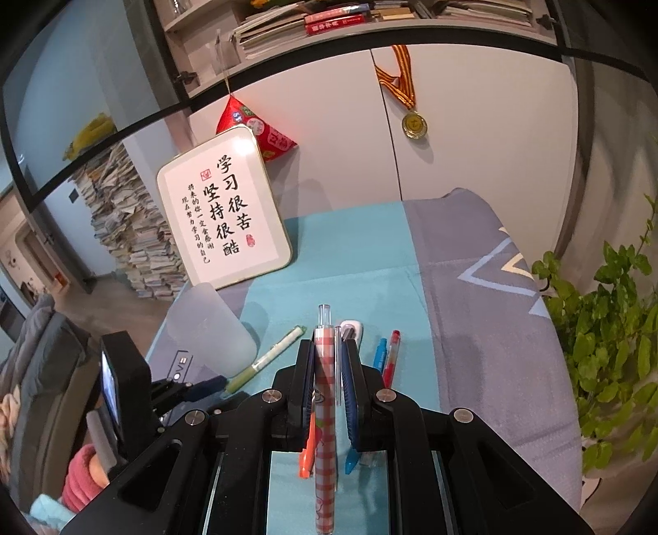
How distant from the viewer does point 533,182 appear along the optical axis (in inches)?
18.33

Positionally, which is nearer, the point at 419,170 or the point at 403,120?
the point at 403,120

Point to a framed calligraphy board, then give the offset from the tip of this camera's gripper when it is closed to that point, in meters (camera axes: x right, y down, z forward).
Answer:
(226, 210), offset (-0.156, -0.146, 0.231)

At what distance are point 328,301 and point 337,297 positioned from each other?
0.50 inches

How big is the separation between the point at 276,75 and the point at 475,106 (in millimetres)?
454

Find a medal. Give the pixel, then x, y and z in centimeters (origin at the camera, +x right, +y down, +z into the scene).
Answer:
(415, 123), at (19.3, -34.2, 44.9)

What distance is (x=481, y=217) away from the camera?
35.1cm

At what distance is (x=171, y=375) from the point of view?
296mm

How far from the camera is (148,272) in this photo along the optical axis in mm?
1195

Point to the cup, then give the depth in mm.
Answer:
(209,324), 222 mm

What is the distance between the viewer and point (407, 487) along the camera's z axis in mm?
42

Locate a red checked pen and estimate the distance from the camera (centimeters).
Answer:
(324, 411), 10.6 centimeters

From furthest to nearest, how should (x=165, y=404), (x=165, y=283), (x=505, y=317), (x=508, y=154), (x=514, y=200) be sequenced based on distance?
(x=165, y=283), (x=514, y=200), (x=508, y=154), (x=505, y=317), (x=165, y=404)

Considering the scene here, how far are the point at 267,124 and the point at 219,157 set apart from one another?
0.739 ft

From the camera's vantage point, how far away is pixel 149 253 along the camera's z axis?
1.064 metres

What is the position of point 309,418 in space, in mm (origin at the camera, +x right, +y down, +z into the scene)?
(-6, 45, 74)

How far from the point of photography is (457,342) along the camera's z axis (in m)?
0.232

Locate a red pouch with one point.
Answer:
(258, 127)

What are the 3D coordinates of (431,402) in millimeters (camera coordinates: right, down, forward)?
(95, 110, 198)

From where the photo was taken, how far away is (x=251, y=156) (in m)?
0.335

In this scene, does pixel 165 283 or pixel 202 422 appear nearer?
pixel 202 422

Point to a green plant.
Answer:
[608, 329]

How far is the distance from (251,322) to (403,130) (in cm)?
50.5
